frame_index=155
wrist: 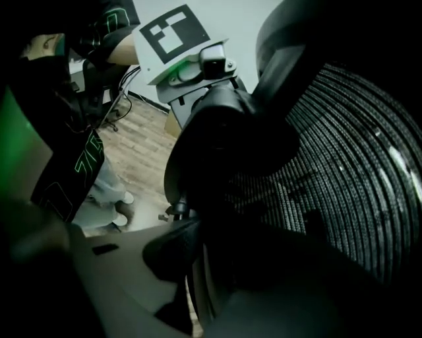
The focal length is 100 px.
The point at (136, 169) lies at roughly 0.98 meters from the camera.
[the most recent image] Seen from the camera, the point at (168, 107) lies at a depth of 1.70 meters.
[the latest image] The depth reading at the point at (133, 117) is 1.26 meters.
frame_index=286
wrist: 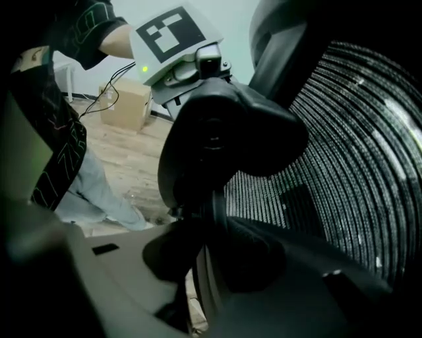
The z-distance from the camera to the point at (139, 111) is 1.03 meters.
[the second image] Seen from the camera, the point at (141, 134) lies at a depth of 1.24 meters.
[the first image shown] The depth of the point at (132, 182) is 0.89 meters.
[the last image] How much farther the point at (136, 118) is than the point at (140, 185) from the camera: 0.15 meters.
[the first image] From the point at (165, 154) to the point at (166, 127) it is 0.49 meters.
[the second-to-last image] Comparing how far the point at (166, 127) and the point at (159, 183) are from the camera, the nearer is the point at (159, 183).
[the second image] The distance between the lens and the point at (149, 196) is 0.93 meters.
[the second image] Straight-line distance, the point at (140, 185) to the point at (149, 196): 0.15 meters.
